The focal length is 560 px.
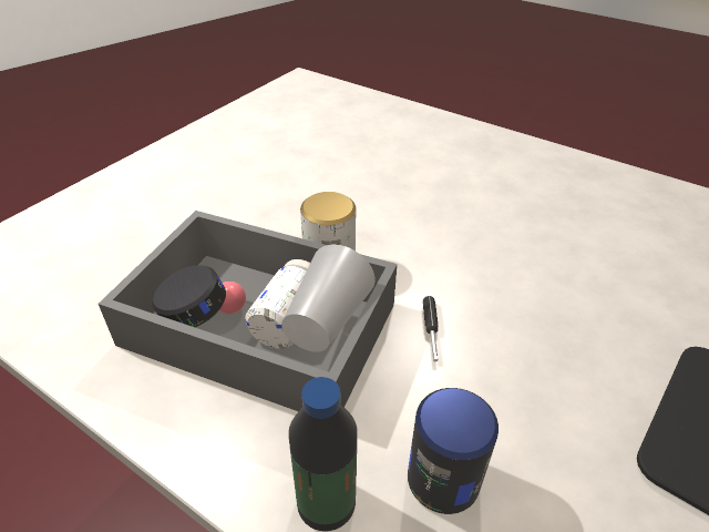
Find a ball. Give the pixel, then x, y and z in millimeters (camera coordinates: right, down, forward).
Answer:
[233,298], at (-155, 42, 715)

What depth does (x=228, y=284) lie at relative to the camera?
723mm

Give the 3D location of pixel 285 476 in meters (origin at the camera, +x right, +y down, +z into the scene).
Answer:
(-0.071, 0.215, 0.576)

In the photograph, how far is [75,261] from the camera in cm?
82.2

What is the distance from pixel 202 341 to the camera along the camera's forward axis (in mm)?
618

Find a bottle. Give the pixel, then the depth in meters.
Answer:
[324, 457], 0.449 meters

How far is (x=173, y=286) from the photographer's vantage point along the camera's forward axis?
0.689 metres

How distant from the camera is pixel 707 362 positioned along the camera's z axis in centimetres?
67.9

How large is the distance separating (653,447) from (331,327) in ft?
1.191

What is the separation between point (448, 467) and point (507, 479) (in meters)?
0.125

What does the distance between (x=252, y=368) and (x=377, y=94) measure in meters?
0.823

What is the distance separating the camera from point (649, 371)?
0.681 meters

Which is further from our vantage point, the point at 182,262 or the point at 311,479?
the point at 182,262

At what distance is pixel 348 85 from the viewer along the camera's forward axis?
4.216ft

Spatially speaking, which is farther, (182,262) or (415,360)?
(182,262)

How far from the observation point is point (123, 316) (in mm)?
649

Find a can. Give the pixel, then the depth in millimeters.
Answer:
(451, 449), 479 millimeters

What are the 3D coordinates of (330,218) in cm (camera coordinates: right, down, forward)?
(-3.1, -6.1, 72.2)

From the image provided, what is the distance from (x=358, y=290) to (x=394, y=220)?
0.929 ft

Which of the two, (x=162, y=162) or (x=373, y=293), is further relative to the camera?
(x=162, y=162)

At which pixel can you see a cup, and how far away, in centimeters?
(327, 297), 61.7 centimeters
